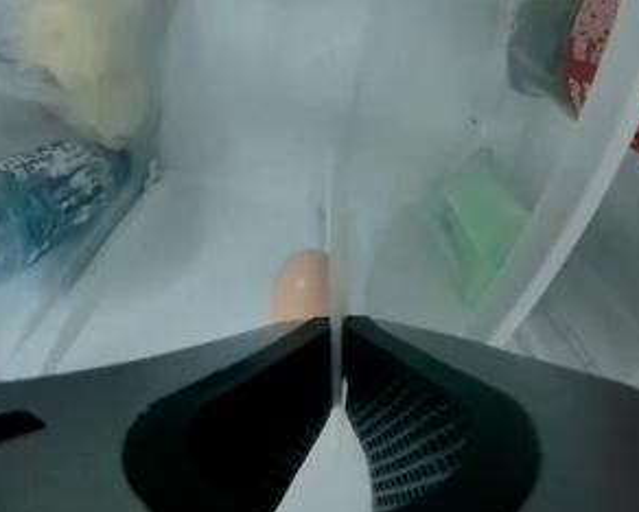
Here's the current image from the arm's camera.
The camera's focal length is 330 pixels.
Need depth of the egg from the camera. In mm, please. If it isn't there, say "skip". 149 millimetres, roughly.
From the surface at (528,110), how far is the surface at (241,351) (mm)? About 357 millimetres apart.
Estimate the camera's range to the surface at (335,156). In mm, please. Estimated at 339 millimetres.
